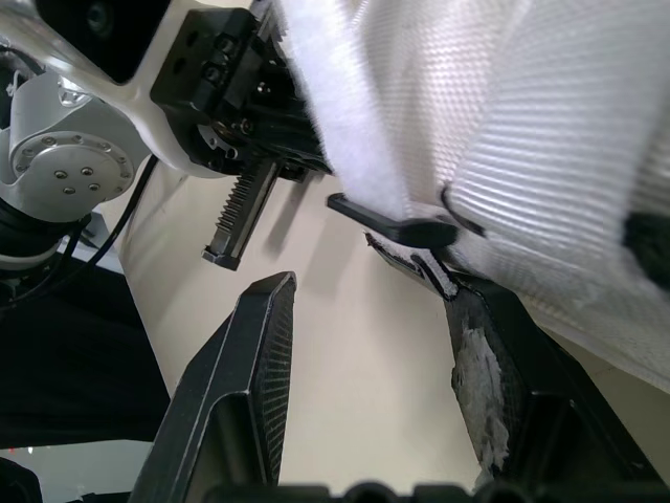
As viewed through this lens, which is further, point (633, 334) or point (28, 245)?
point (28, 245)

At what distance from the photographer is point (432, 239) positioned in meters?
0.077

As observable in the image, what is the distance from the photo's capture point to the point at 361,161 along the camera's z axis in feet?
0.257

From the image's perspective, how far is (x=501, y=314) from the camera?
0.072m

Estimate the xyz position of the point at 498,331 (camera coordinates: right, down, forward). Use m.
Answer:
(0.027, 0.013, 0.069)

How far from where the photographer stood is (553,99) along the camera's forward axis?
61 mm

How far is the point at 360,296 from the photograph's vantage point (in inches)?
6.72

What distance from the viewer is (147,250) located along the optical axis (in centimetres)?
30.5

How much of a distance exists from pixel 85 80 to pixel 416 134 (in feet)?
0.334

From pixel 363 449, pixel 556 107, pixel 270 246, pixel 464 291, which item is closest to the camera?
pixel 556 107

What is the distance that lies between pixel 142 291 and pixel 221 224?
170 mm

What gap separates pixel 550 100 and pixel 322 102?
1.53 inches

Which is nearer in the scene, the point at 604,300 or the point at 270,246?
the point at 604,300

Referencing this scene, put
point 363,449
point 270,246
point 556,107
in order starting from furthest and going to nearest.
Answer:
1. point 270,246
2. point 363,449
3. point 556,107

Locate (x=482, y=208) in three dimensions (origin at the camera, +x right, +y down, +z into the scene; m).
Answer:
(0.024, -0.008, 0.068)

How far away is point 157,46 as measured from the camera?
124 millimetres

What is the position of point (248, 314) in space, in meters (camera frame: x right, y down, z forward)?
(-0.017, 0.011, 0.075)

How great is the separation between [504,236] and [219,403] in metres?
0.052

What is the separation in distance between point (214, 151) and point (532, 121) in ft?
0.410

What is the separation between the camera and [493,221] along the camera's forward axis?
67 millimetres

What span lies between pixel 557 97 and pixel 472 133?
0.53 inches

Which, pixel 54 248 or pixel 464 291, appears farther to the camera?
pixel 54 248

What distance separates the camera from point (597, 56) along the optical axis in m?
0.057
